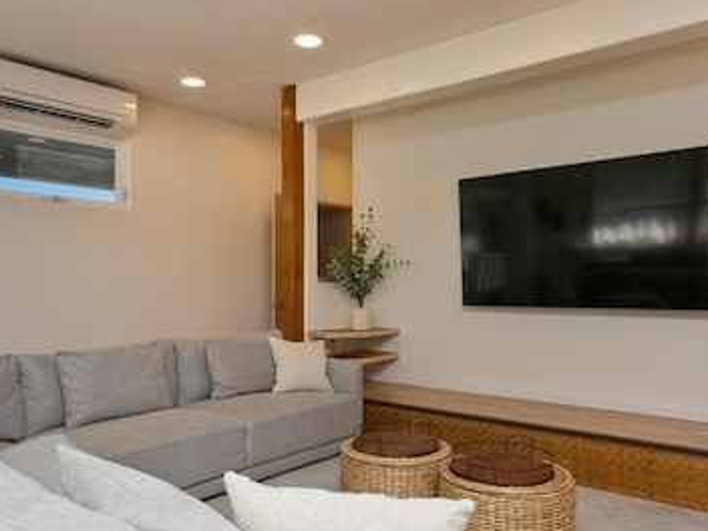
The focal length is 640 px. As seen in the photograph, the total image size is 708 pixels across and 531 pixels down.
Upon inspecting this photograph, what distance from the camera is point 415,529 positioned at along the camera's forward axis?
1063 millimetres

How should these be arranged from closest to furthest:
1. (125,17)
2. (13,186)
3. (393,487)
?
(393,487) → (125,17) → (13,186)

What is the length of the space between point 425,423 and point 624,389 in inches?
48.2

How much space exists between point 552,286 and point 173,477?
101 inches

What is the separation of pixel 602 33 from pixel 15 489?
335 centimetres

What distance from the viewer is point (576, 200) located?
4.03 meters

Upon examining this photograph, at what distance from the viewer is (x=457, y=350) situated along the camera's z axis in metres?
4.68

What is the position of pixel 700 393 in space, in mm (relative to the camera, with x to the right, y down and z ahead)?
(1957, 725, 3655)

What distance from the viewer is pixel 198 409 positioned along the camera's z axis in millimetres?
3484

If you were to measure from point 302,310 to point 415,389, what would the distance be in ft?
3.34

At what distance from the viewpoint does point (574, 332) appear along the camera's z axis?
415 centimetres

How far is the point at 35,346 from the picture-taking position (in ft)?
14.0

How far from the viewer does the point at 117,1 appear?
10.8ft

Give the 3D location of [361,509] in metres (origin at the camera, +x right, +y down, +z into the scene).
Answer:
(0.01, 0.43, 1.11)

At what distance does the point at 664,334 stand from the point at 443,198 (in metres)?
1.76

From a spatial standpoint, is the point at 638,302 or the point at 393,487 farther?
the point at 638,302

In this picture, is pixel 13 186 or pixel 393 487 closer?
pixel 393 487

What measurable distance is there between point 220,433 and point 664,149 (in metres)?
2.96

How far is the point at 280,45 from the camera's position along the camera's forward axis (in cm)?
394

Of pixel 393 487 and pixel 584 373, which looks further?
pixel 584 373

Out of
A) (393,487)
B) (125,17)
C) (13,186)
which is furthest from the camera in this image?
(13,186)

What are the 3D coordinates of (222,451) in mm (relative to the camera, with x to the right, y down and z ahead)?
(-661, 934, 3156)

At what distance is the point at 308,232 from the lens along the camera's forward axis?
471 centimetres
